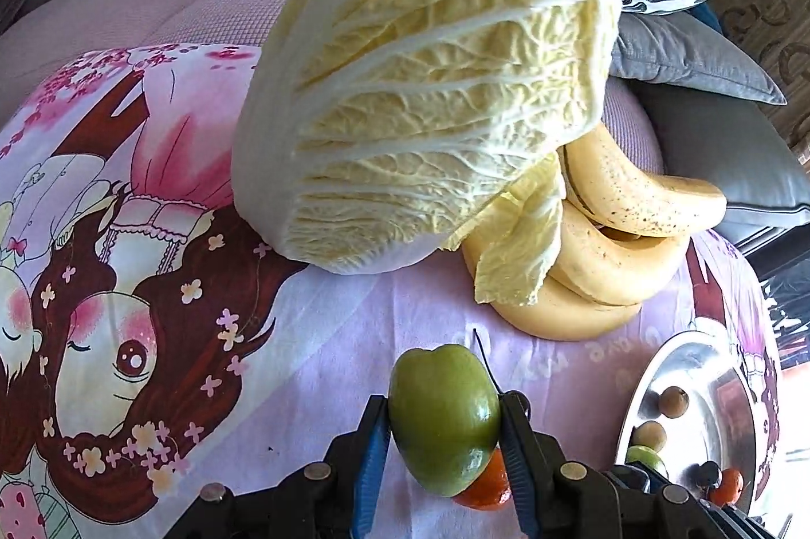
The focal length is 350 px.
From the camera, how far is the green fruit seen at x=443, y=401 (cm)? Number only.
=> 10.3
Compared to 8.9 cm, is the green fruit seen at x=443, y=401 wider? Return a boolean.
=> False
